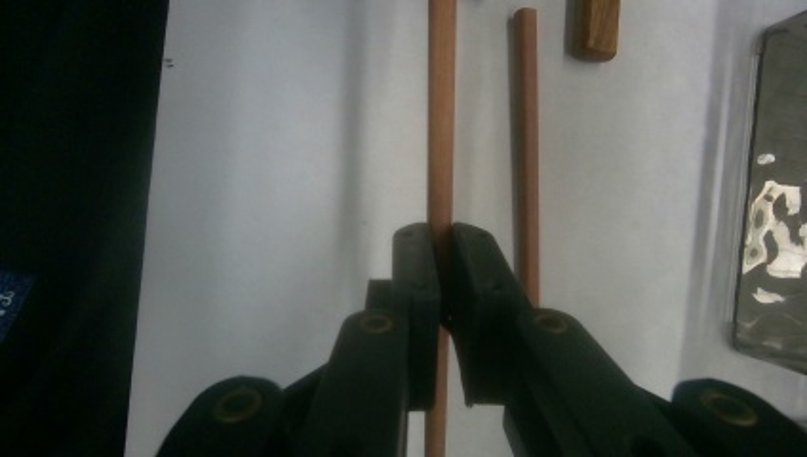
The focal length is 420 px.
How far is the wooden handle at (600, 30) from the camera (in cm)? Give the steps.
Physical span ≈ 1.5 cm
Opposite edges: (577, 30), (617, 30)
Span in the image = 617 - 577 = 40 px
Distance from the camera = focal length · physical span / span in the image = 420 · 1.5 / 40 = 15.8 cm
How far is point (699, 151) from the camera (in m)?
0.18
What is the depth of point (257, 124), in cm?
13.9
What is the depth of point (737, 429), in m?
0.05
